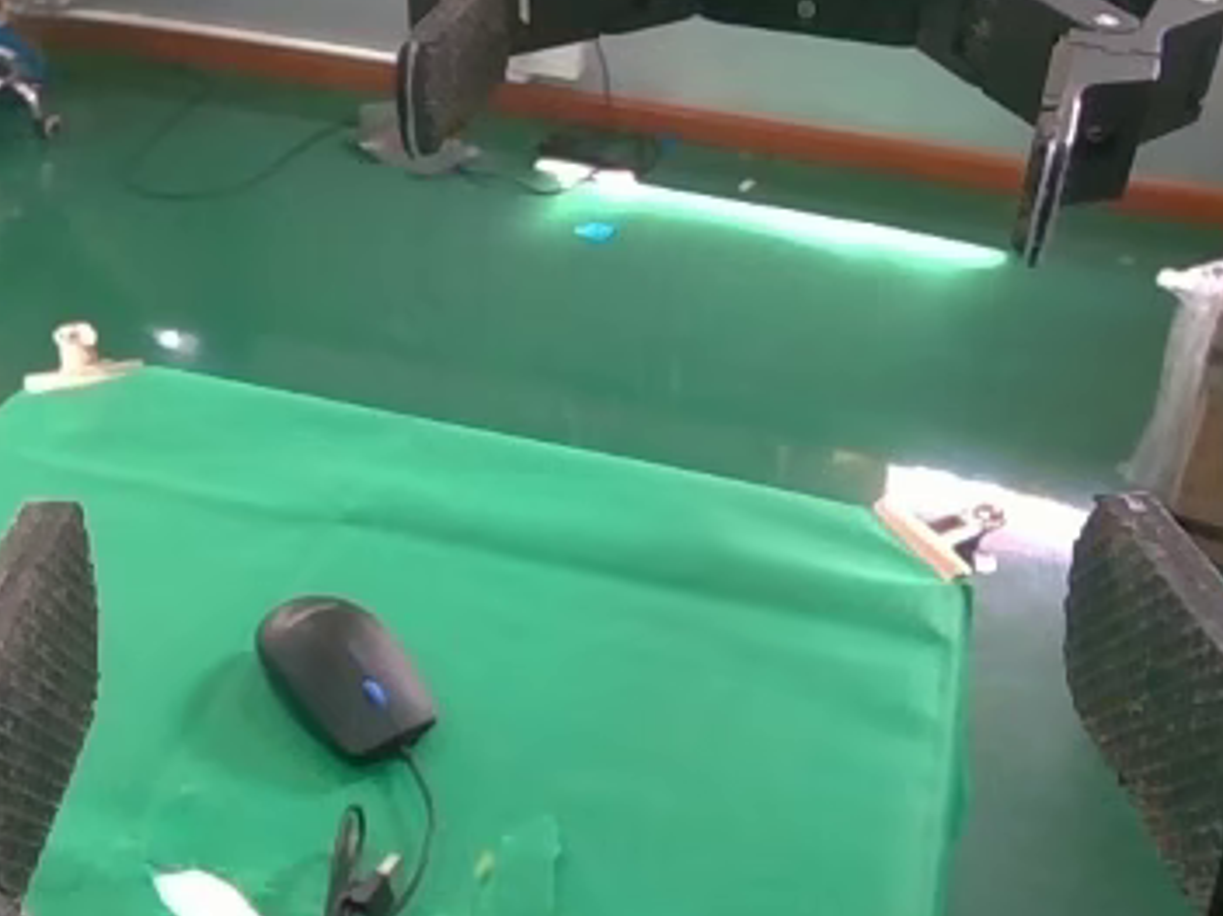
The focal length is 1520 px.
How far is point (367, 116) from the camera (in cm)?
351.5
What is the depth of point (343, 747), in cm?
69.9
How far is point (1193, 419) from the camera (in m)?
1.99
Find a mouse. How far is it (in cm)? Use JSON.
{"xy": [339, 670], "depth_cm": 72.1}
